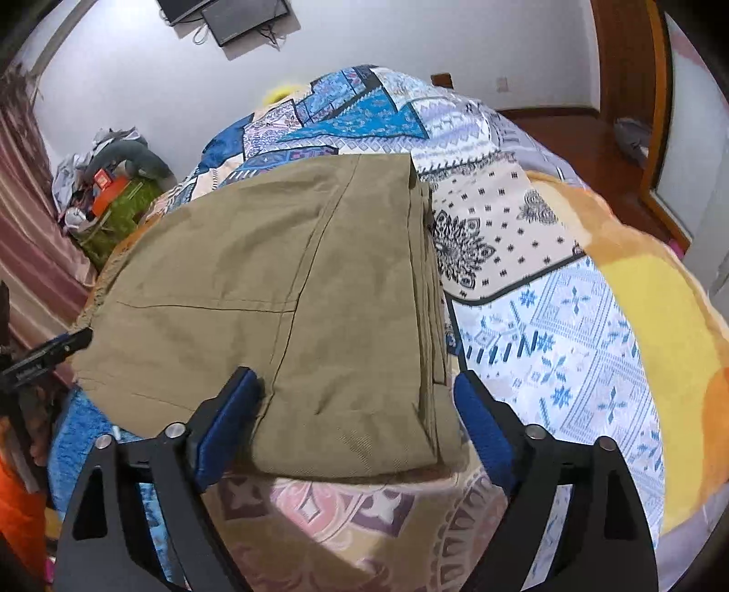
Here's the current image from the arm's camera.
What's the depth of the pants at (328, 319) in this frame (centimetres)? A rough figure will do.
14 centimeters.
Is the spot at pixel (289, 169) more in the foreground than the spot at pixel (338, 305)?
No.
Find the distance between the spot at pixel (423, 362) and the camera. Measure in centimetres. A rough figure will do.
12 centimeters.
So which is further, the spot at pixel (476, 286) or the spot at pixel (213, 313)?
The spot at pixel (476, 286).
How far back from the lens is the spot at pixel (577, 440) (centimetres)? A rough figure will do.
11 centimeters.
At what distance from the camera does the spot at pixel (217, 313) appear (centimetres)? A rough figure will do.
14 centimeters.
